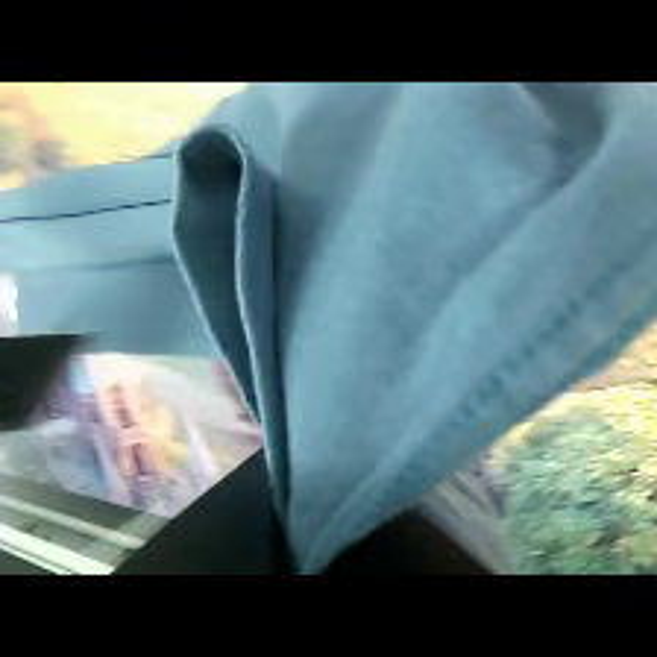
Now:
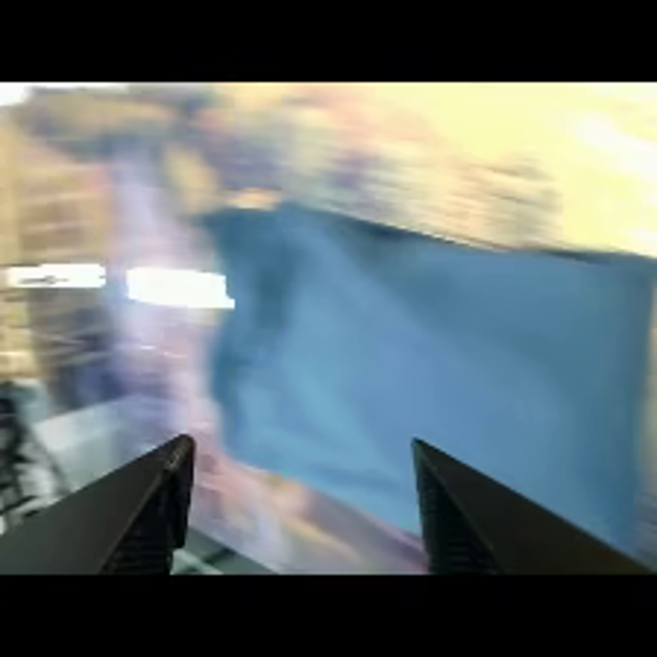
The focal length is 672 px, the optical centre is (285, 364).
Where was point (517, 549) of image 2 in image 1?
on the gripper
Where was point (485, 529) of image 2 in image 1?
on the gripper
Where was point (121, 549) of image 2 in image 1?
on the gripper
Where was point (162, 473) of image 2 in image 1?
on the gripper
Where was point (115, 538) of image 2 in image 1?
on the gripper
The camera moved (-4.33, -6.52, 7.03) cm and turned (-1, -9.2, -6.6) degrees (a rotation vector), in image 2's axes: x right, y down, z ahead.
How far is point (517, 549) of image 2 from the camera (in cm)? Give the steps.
Match in image 1: it moves with the camera, so can't triangulate
Depth ≈ 13.5 cm
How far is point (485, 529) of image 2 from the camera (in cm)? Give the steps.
Match in image 1: it moves with the camera, so can't triangulate
Depth ≈ 15.0 cm
